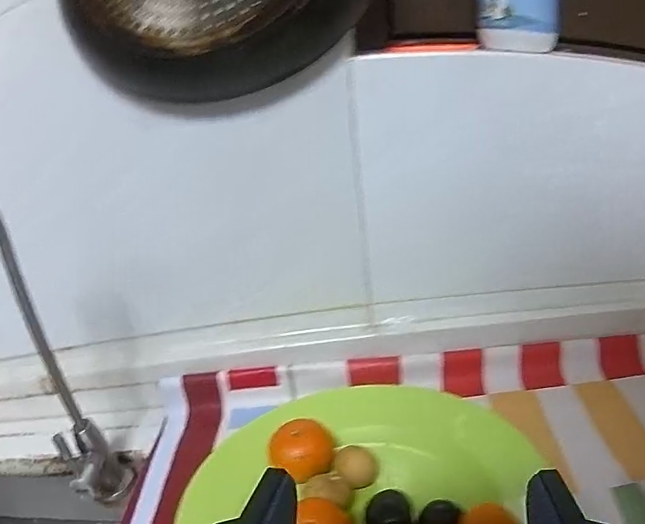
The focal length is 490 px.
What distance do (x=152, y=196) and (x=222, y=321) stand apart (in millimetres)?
113

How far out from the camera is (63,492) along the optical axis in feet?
1.058

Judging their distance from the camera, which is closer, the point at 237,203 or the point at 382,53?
the point at 382,53

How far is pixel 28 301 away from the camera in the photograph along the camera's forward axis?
267 millimetres

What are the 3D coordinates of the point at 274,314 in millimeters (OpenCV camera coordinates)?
(-38, 40, 373)

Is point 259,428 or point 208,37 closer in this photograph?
point 208,37

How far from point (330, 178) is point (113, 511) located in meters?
0.285

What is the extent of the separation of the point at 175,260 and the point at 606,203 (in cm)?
33.1

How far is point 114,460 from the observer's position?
32.2 cm

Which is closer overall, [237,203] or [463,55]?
[463,55]

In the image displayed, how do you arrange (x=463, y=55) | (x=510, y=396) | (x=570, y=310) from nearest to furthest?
(x=463, y=55), (x=510, y=396), (x=570, y=310)

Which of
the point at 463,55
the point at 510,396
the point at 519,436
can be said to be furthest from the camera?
the point at 510,396

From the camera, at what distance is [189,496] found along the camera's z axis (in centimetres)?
26.1

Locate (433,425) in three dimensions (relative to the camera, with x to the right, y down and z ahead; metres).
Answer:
(0.071, 0.106, 0.294)

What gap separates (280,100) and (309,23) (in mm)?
61

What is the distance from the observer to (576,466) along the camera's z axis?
9.90 inches

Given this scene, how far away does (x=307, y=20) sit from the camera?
0.266 m

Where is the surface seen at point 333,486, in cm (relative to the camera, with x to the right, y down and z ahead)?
(0.3, 12.2, 24.4)

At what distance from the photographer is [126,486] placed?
314mm

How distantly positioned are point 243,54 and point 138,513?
297mm

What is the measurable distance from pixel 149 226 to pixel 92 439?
15.9 cm

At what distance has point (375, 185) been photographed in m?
0.333

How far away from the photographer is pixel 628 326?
34.5cm
